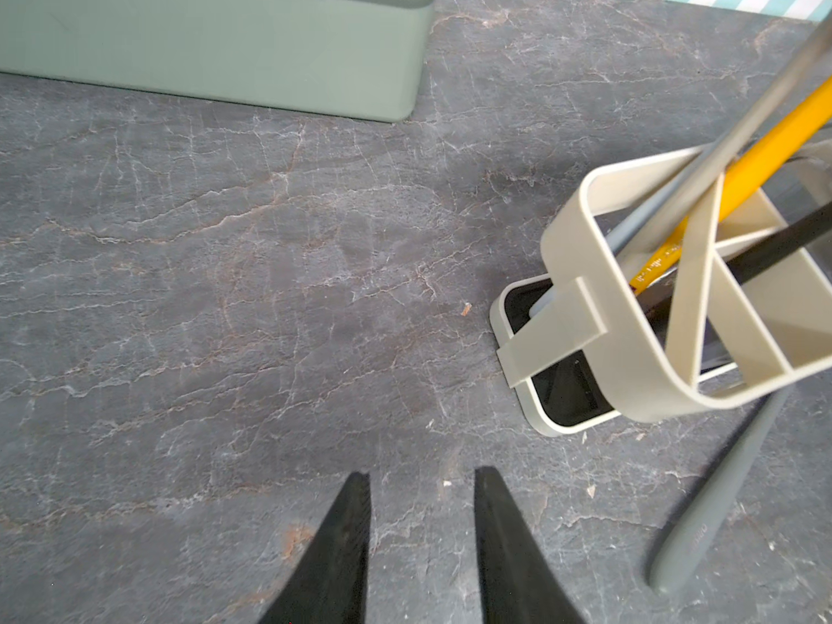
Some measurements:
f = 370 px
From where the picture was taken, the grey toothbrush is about 18.4 cm away.
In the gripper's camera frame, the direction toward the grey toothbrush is down.
